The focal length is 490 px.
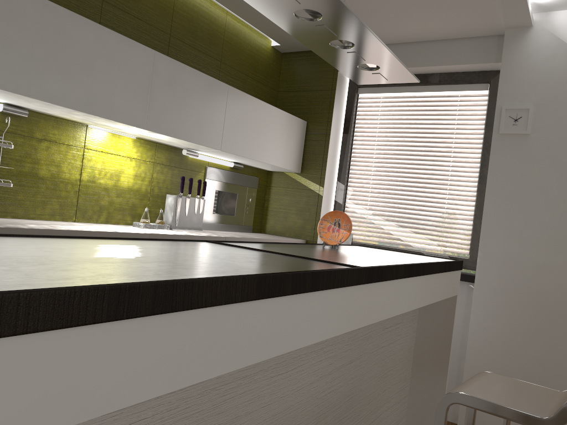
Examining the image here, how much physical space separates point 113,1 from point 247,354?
2.46 m

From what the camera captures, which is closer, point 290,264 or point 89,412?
point 89,412

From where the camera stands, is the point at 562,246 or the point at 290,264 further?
the point at 562,246

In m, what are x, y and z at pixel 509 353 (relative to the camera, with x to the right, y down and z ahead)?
(1.43, 0.89, 3.10)

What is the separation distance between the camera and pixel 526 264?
3082 millimetres

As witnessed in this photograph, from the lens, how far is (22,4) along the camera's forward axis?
203 centimetres

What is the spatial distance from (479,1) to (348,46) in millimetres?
1305

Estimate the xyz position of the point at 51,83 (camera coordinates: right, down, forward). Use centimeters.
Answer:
(-102, -57, 217)

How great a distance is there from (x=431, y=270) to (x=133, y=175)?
1853 millimetres

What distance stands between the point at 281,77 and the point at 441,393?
9.24 ft

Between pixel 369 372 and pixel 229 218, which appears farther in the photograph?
pixel 229 218

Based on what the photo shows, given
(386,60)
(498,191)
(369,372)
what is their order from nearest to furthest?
(386,60), (369,372), (498,191)

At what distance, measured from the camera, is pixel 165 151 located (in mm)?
3231

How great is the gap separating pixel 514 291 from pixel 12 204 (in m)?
2.93

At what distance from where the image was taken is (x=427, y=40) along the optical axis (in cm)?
359

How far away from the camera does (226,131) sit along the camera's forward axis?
3223mm

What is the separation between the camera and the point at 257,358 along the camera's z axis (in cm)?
107

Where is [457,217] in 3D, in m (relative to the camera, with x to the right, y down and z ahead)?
(1.28, 0.03, 3.62)

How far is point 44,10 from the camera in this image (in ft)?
6.91

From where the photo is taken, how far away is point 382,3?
3.10m

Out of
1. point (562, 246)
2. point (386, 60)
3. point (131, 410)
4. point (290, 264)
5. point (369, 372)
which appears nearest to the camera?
point (131, 410)

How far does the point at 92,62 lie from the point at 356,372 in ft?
6.16

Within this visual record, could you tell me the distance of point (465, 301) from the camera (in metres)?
3.36
